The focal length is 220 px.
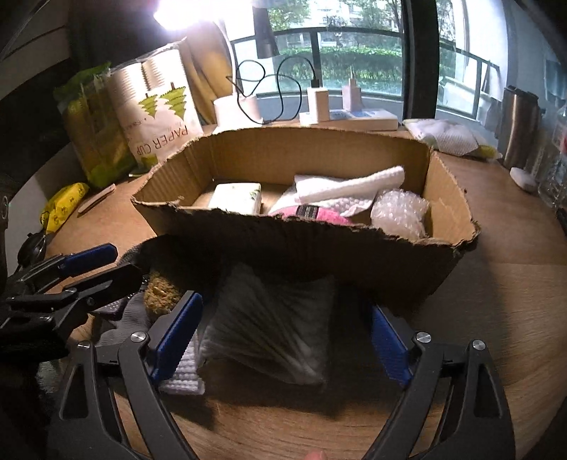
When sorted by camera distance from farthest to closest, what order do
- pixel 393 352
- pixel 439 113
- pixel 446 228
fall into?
pixel 439 113 → pixel 446 228 → pixel 393 352

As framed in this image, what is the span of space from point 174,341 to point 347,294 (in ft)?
0.382

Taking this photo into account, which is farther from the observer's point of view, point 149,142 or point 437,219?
point 149,142

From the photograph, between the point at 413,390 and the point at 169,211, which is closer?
the point at 413,390

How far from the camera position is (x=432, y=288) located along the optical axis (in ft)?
0.397

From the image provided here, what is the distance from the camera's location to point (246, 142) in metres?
0.228

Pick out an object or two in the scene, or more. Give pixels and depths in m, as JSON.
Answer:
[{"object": "box", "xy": [319, 248], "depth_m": 0.118}, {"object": "cloth", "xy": [272, 329], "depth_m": 0.113}]

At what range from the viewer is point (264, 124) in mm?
416

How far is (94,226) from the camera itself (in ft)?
0.837

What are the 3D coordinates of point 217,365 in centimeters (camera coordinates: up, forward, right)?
(-9.0, 12.1, -4.2)

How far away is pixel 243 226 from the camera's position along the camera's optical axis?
0.123m

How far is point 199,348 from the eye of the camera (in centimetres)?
11.4

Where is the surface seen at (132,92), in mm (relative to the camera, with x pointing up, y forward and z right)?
(232, 246, -248)

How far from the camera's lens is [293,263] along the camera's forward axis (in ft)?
0.449

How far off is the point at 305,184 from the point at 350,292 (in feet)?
0.347

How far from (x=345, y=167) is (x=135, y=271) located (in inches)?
7.98

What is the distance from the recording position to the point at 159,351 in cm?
6.3

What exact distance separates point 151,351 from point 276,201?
18.7cm
